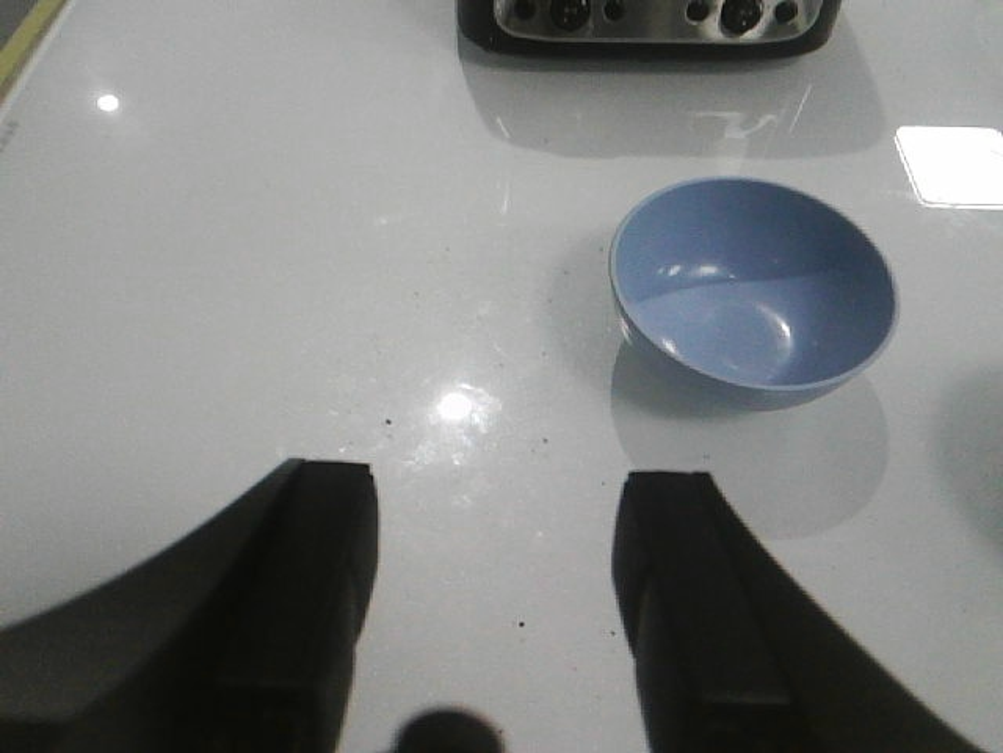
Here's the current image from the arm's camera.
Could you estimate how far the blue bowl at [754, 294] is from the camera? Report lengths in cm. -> 42.7 centimetres
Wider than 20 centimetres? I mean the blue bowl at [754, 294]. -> No
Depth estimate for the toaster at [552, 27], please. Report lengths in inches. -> 20.7 inches
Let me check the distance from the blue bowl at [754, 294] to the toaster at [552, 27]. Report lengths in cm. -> 23.6 centimetres
